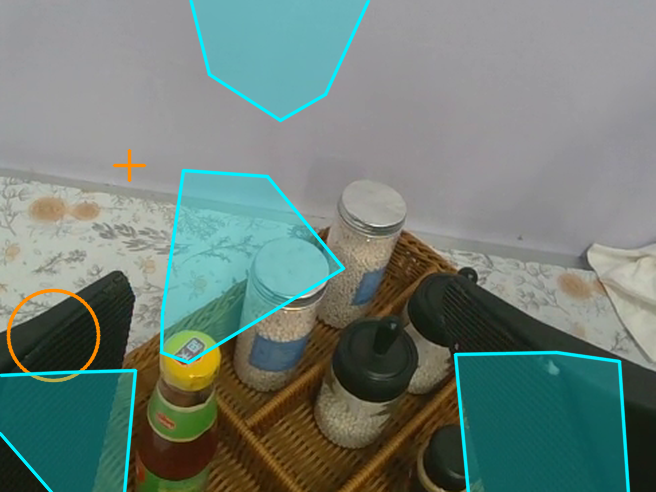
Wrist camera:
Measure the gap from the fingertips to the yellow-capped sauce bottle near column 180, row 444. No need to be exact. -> About 24 cm.
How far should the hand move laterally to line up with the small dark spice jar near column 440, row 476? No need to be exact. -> Right by 10 cm.
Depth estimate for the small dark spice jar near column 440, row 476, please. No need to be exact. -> About 39 cm.
